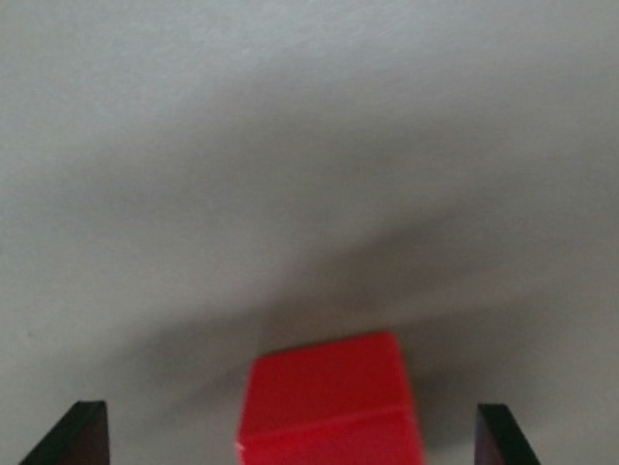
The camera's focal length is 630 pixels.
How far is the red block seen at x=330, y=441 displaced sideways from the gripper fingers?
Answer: Right: 1.0 centimetres.
